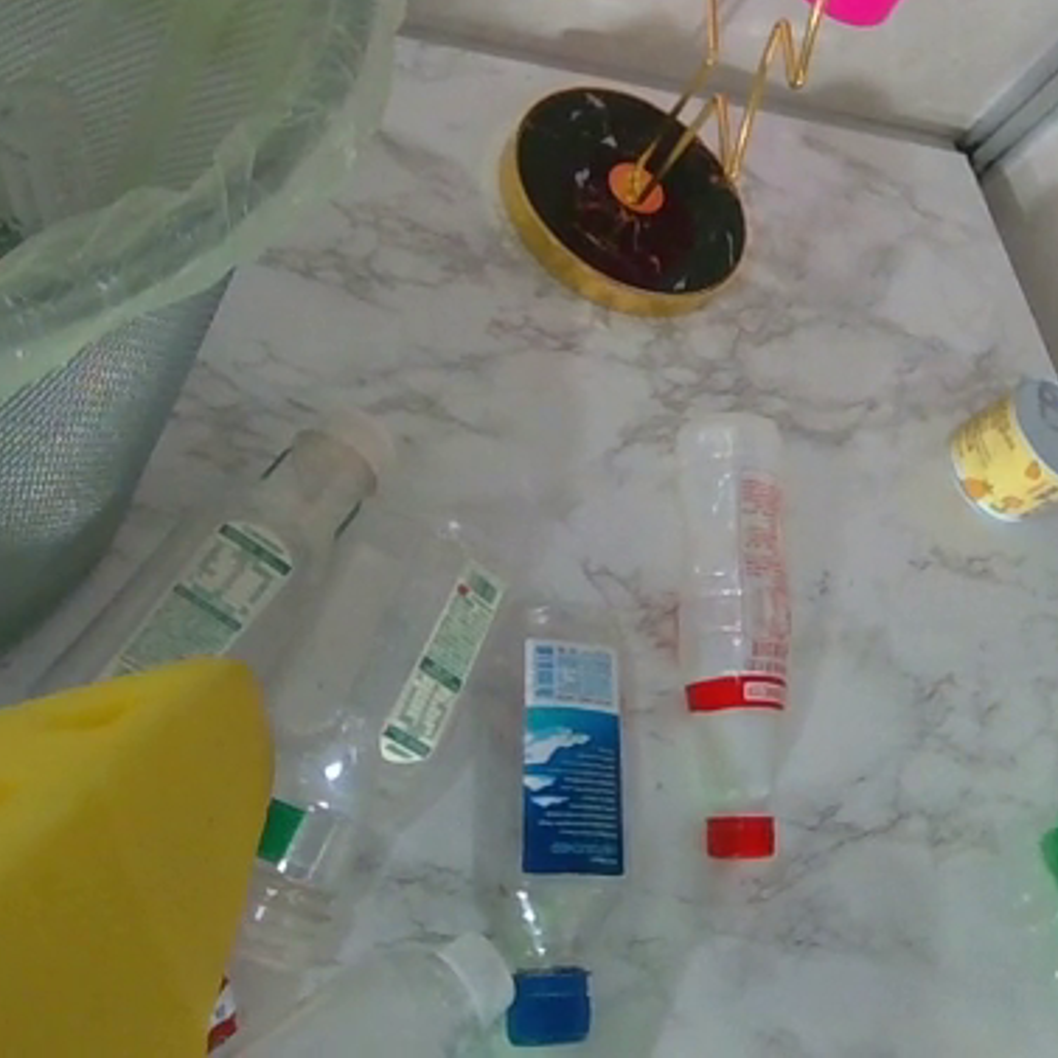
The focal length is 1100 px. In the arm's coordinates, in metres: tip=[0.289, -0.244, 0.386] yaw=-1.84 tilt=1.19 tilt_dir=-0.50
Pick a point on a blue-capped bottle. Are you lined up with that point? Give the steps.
Blue-capped bottle: pixel (557, 812)
Spot straight below the gripper: (135, 1019)
Error right in the image: about 0.121 m
Error up in the image: about 0.073 m
Image right, in the arm's axes = (cos(yaw), sin(yaw)) = (cos(-1.84), sin(-1.84)) = (-0.266, -0.964)
Image up, in the arm's axes = (-sin(yaw), cos(yaw)) = (0.964, -0.266)
Move = error right * image right + error up * image up = 0.121 * (-0.266, -0.964) + 0.073 * (0.964, -0.266) = (0.038, -0.136) m
Target = tip + move = (0.289, -0.244) + (0.038, -0.136) = (0.327, -0.380) m
Distance to move = sqrt(0.038^2 + (-0.136)^2) = 0.141 m
Lined up (within 0.02 m)? 0.141 >= 0.02, so no
